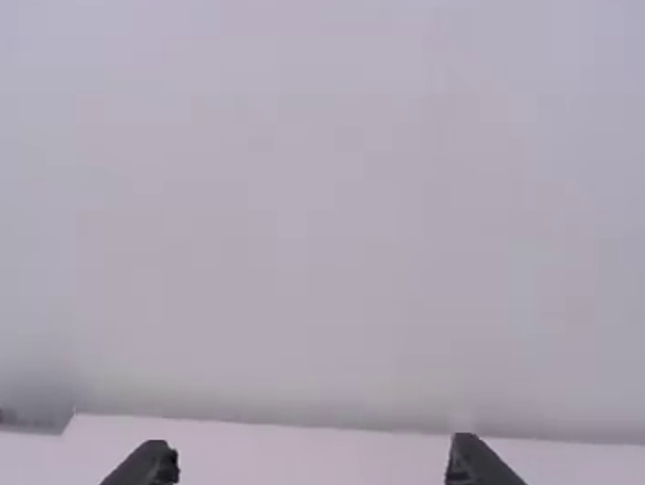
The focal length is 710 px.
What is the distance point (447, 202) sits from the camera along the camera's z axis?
562mm

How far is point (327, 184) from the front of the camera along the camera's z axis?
1.831 feet

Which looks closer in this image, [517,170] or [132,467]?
[132,467]

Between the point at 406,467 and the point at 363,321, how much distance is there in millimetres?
122

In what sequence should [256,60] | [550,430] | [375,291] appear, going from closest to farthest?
[256,60] → [375,291] → [550,430]

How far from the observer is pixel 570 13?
507mm

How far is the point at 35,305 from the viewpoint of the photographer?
60.6cm

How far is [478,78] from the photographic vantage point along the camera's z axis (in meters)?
0.525

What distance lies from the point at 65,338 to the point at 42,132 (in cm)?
18.4

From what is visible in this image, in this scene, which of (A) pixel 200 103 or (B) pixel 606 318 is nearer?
(A) pixel 200 103

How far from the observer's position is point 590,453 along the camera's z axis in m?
0.610

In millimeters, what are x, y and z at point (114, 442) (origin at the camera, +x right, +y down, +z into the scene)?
(-171, 164, 582)

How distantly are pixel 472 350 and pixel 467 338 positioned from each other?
0.044 feet

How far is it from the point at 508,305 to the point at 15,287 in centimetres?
41.8

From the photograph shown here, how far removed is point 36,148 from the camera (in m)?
0.550

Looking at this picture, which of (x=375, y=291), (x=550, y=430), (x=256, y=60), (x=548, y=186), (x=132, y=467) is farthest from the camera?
(x=550, y=430)

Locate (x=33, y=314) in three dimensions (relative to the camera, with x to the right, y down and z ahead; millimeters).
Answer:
(-251, 62, 609)

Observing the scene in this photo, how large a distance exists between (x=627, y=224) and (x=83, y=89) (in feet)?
1.441

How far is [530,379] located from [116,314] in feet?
1.192

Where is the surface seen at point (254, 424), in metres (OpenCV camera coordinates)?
(-0.059, 0.157, 0.617)

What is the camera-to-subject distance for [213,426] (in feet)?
2.001

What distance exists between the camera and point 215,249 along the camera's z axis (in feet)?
1.908
